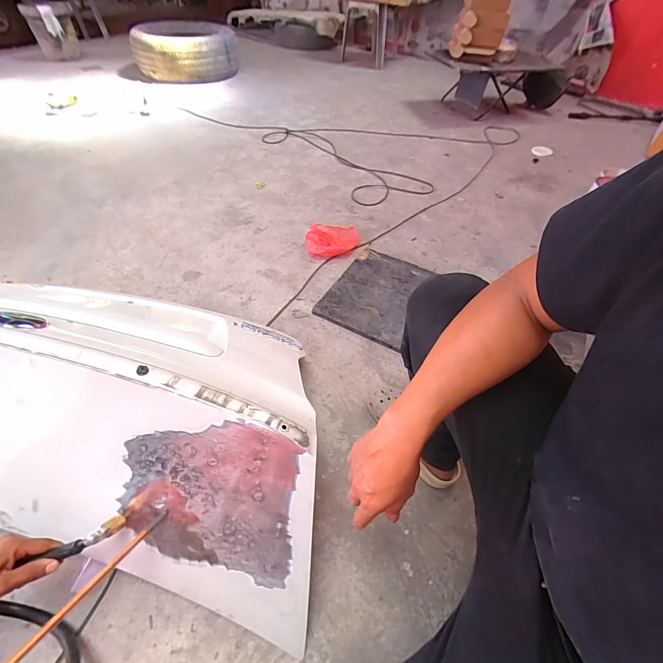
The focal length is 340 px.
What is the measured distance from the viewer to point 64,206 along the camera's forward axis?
1229mm

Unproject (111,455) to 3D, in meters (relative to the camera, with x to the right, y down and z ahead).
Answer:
(-0.338, 0.190, 0.515)

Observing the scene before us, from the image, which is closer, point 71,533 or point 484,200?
point 71,533

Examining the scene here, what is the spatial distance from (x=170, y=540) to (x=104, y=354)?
309mm

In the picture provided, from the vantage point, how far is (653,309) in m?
0.223

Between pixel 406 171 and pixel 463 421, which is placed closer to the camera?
pixel 463 421

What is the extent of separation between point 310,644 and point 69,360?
0.590m

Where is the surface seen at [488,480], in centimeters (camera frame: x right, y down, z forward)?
(19.1, 18.0, 40.7)

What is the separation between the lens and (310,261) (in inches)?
45.98

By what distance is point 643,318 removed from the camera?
22.9 cm

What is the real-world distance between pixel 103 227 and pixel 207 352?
33.35 inches

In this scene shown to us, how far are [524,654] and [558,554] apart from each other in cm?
10.6

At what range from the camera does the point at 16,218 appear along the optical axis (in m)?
1.192

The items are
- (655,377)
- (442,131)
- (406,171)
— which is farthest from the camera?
(442,131)

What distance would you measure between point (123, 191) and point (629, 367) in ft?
5.212

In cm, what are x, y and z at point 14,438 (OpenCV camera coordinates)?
(-49.0, 16.5, 51.9)

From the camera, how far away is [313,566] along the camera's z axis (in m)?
0.612

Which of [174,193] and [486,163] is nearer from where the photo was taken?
[174,193]

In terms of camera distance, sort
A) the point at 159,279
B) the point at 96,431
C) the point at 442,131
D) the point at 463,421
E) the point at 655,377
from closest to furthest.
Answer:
the point at 655,377, the point at 463,421, the point at 96,431, the point at 159,279, the point at 442,131

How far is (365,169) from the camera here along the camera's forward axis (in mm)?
1693

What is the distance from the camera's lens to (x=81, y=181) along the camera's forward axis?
1.335 m

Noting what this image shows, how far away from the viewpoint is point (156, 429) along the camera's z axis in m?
0.511

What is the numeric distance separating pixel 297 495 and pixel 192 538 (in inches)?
7.06
